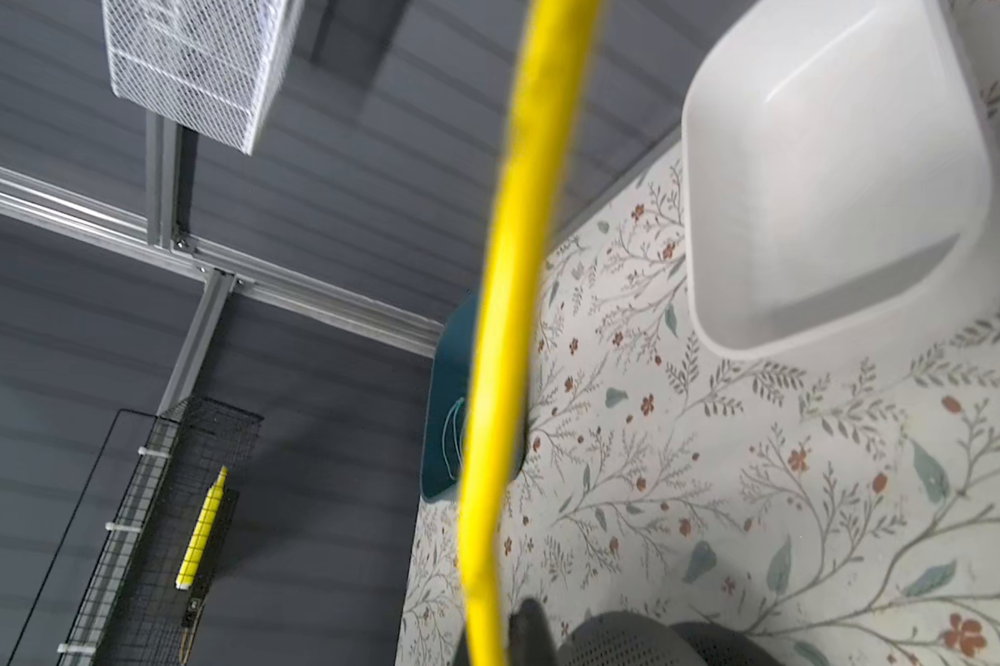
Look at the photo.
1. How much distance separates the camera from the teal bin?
76.4 cm, roughly.
